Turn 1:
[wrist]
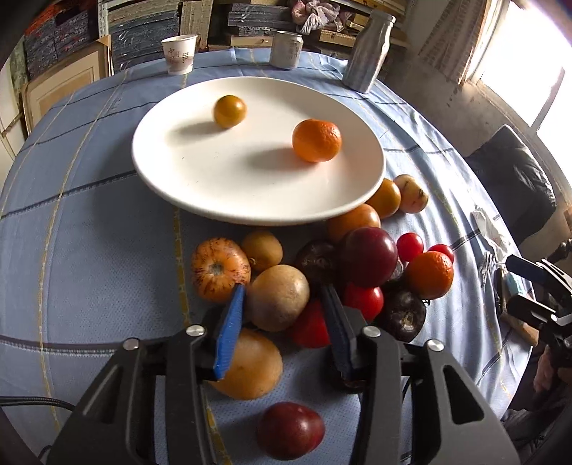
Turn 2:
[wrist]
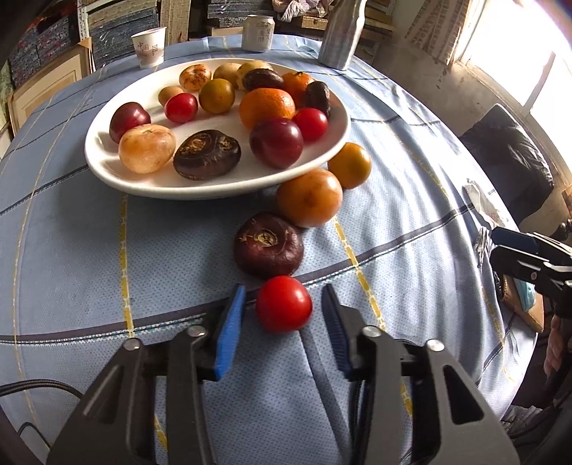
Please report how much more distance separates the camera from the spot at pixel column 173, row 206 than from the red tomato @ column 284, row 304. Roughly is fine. Estimated 4 centimetres.
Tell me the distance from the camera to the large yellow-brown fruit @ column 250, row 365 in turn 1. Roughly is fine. It's about 10 centimetres away.
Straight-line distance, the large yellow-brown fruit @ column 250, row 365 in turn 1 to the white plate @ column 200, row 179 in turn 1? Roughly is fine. I get 15 centimetres.
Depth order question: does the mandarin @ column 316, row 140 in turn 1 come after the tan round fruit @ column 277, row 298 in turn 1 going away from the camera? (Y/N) Y
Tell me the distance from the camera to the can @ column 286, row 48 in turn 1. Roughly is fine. 34 centimetres, roughly.
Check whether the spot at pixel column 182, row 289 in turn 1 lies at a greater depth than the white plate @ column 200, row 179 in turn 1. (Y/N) N
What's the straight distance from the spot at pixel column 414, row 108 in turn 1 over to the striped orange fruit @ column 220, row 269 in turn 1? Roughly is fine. That's roughly 176 centimetres.
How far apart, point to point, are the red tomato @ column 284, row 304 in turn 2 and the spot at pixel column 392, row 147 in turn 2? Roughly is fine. Straight line: 23 centimetres.
